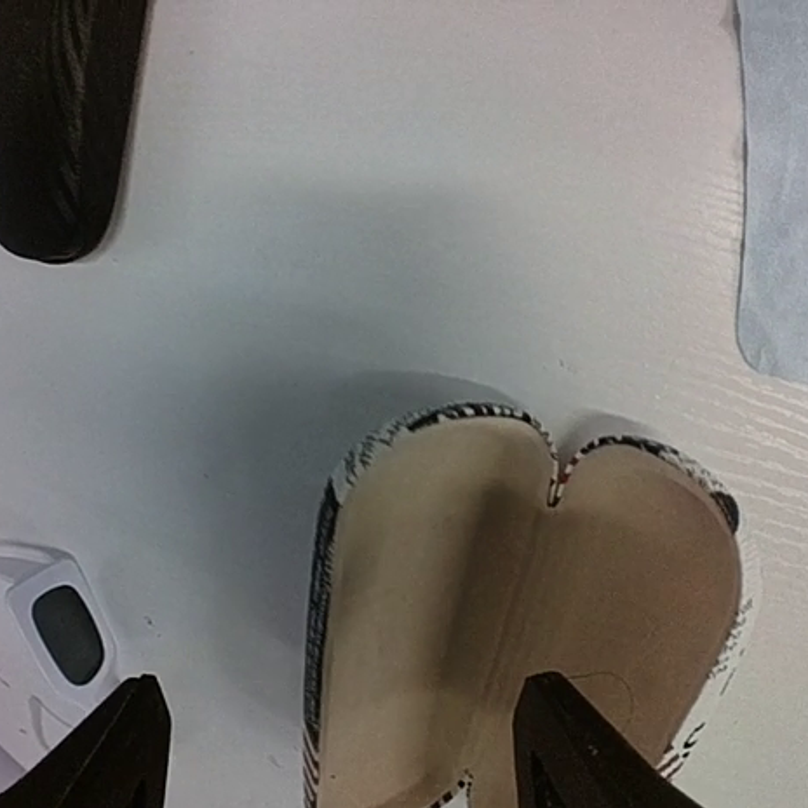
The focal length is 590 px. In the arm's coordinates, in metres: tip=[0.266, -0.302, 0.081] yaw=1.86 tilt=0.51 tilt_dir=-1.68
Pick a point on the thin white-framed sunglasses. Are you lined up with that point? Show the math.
Thin white-framed sunglasses: at (61, 627)
Going straight down, the gripper lands at: (470, 532)
Offset right in the picture ≈ -0.182 m
Offset up in the picture ≈ -0.089 m
Picture right, in the arm's axes = (cos(yaw), sin(yaw)) = (cos(1.86), sin(1.86)) = (-0.285, 0.958)
Picture up, in the arm's axes = (-sin(yaw), cos(yaw)) = (-0.958, -0.285)
Move = offset right · picture right + offset up · picture up = -0.182 · (-0.285, 0.958) + (-0.089) · (-0.958, -0.285) = (0.137, -0.149) m
Target = tip + move = (0.266, -0.302) + (0.137, -0.149) = (0.403, -0.451) m
Length of the move = √(0.137² + (-0.149)²) = 0.202 m
Lined up (within 0.02 m)? 0.202 ≥ 0.02, so no
